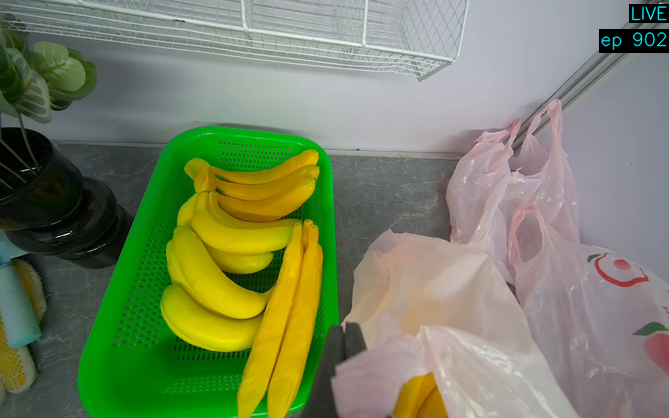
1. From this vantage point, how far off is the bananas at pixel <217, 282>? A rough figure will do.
11 inches.
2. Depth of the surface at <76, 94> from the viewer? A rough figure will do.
10 inches.
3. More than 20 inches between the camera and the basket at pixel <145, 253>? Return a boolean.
False
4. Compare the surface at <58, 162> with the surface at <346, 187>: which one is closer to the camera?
The surface at <58, 162>.
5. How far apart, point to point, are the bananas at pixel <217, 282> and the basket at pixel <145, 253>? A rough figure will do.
4 inches.
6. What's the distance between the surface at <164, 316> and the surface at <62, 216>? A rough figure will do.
6 inches.
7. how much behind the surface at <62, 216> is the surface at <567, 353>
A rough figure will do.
3 inches.
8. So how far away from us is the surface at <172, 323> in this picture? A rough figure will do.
11 inches.
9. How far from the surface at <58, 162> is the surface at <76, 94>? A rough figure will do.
3 inches.
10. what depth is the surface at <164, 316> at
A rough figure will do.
11 inches.
